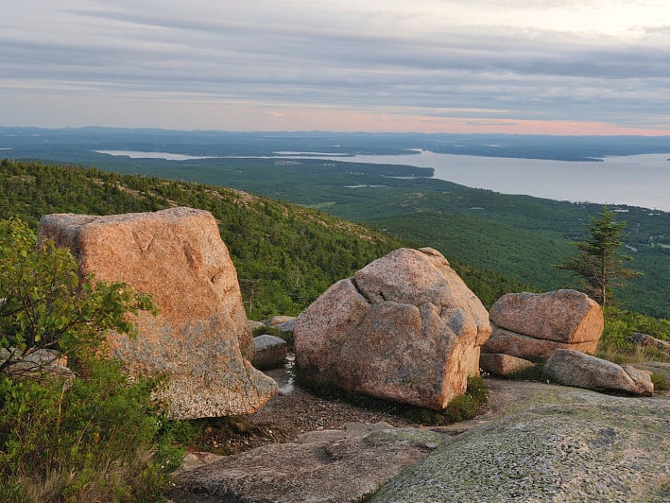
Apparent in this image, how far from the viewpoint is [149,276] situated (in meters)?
12.5

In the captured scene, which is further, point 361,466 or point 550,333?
point 550,333

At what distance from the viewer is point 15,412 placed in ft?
23.5

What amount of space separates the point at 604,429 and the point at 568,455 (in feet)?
4.51

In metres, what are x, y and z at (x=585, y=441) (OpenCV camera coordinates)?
(3.57, 2.70, 7.61)

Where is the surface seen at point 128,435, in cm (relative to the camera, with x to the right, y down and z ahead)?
(-318, 282, 813)

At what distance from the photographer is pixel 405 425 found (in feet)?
45.8

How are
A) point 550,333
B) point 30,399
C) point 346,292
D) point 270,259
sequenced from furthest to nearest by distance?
point 270,259 → point 550,333 → point 346,292 → point 30,399

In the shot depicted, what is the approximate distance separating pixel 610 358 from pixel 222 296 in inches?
647

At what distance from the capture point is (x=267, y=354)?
18165mm

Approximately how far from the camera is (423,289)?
1686cm

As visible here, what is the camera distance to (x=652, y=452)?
24.5 feet

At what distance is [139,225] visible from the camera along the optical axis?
1295 cm

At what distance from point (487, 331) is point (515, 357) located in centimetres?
314

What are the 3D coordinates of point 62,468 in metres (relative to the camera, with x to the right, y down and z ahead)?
(-3.57, 2.84, 6.93)

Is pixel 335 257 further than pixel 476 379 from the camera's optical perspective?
Yes

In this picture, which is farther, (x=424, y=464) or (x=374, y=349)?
(x=374, y=349)

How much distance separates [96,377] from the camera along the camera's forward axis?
8.85 meters

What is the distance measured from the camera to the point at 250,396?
12.3 m

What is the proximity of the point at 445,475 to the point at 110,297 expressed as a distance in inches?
208

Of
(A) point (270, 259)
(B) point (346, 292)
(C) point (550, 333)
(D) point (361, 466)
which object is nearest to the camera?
(D) point (361, 466)

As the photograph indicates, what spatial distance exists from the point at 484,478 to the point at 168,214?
10327 mm

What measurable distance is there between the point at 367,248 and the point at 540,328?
158 ft
